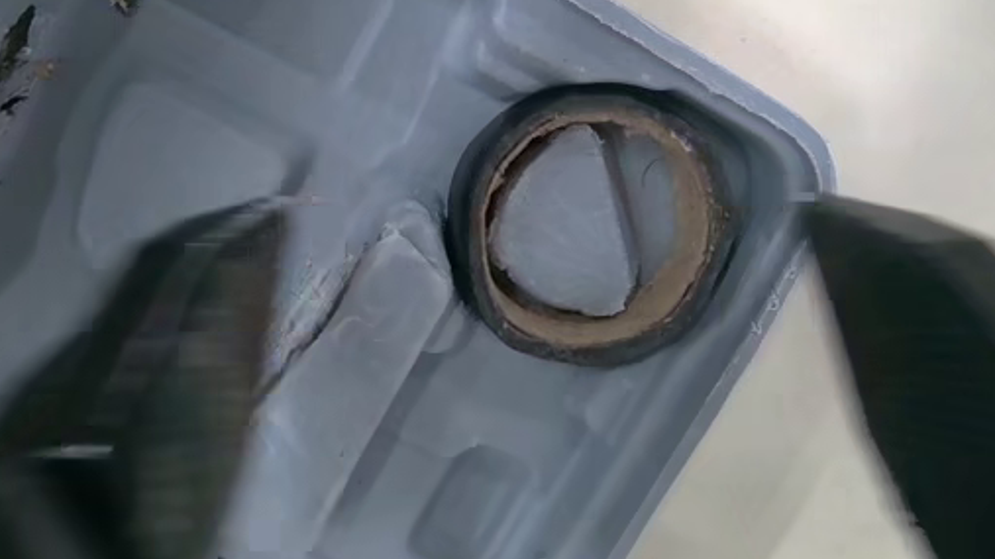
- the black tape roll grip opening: 0.042 metres
